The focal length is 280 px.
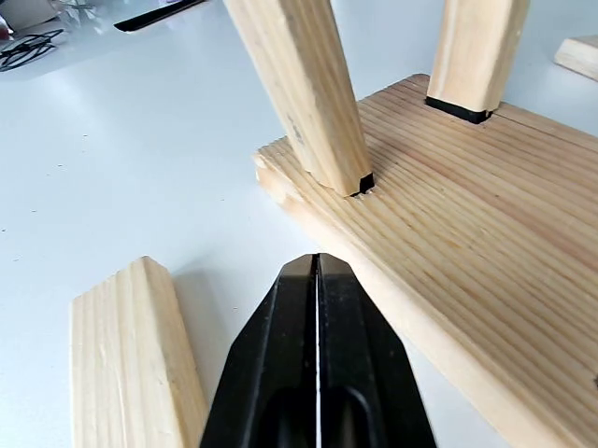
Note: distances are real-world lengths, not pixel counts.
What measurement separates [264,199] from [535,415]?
15.3 centimetres

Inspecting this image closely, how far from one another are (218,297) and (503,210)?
134 mm

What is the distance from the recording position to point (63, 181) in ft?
0.687

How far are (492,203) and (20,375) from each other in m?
0.220

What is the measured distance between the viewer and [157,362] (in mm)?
102

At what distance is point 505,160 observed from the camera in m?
0.140

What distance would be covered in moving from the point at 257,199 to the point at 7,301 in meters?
0.141

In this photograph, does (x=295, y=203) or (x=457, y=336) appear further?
(x=295, y=203)

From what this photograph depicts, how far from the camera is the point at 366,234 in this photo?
0.121 meters

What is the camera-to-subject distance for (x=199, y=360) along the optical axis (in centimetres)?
12.0

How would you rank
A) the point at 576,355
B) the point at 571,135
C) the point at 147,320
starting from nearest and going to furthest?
1. the point at 576,355
2. the point at 147,320
3. the point at 571,135

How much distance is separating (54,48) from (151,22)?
16.7cm

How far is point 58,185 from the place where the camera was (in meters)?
0.207

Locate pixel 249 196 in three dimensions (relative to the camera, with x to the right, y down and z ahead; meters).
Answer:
(-0.038, -0.029, 0.179)

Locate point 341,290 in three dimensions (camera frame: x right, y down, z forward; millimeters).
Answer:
(8, 12, 73)

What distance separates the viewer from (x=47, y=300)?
14.5 centimetres

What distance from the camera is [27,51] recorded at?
1.556 ft

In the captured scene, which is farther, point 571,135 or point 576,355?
point 571,135

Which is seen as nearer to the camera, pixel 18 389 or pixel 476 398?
pixel 476 398

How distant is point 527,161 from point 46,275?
256mm

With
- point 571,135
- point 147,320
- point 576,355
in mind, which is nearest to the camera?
point 576,355

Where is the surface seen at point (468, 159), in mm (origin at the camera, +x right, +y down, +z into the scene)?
(80, -42, 143)

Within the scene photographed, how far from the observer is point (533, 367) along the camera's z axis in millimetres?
84
